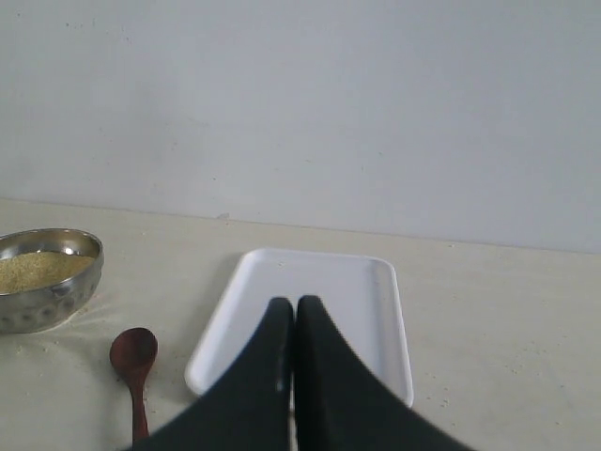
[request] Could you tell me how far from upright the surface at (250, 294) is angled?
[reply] Around 89°.
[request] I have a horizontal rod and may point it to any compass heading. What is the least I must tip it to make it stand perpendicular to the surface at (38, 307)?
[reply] Around 21°.
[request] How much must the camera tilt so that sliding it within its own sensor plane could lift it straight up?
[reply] Around 25°.
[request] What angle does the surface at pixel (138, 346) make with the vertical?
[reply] Around 76°.
